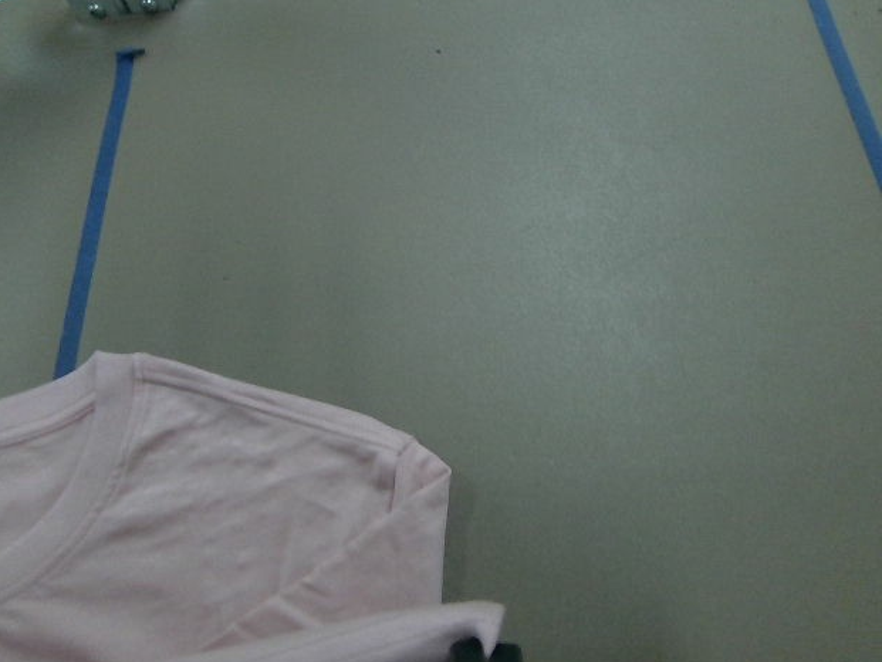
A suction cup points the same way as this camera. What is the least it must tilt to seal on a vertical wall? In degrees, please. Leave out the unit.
65

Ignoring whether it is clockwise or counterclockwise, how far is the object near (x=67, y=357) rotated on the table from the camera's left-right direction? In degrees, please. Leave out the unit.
88

